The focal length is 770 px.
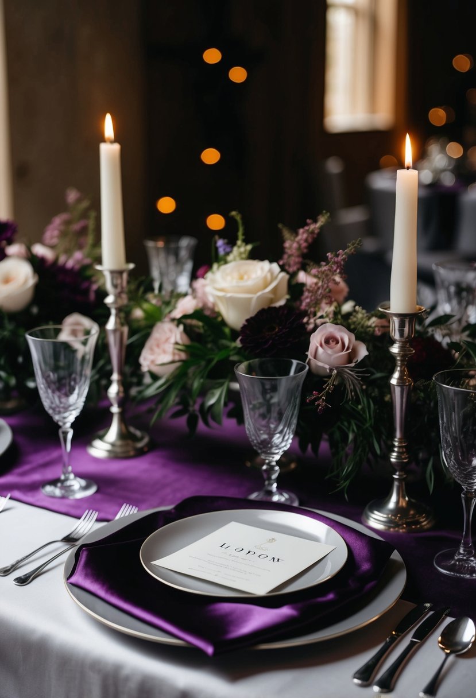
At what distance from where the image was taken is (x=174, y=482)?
3.74 feet

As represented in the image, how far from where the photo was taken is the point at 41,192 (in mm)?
3328

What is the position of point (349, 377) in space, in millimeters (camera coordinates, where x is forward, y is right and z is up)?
(1024, 149, -39)

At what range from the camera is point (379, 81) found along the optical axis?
7.39m

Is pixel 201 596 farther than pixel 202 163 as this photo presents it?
No

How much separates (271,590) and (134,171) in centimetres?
350

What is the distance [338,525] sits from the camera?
0.89 metres

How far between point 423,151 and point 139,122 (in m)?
4.56

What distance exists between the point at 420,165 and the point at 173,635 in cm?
552

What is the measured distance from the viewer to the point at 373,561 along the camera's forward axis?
0.81m

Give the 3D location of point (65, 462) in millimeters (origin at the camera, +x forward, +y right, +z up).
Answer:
(1103, -248, -163)

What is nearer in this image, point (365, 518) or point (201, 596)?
point (201, 596)

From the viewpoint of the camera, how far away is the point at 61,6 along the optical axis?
3283 millimetres

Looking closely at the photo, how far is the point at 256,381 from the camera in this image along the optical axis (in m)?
0.96

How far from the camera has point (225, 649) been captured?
2.20 ft

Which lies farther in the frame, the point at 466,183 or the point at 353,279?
the point at 466,183

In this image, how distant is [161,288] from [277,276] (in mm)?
369

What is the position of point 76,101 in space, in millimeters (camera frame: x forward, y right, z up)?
(3469, -727, 1116)

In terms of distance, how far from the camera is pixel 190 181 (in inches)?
175

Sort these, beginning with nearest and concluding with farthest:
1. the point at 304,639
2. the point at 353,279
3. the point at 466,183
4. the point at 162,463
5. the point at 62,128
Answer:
the point at 304,639 < the point at 162,463 < the point at 62,128 < the point at 353,279 < the point at 466,183

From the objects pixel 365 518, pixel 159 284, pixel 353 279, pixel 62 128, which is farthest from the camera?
pixel 353 279

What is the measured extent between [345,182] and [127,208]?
3289 mm

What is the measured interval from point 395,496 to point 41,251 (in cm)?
91
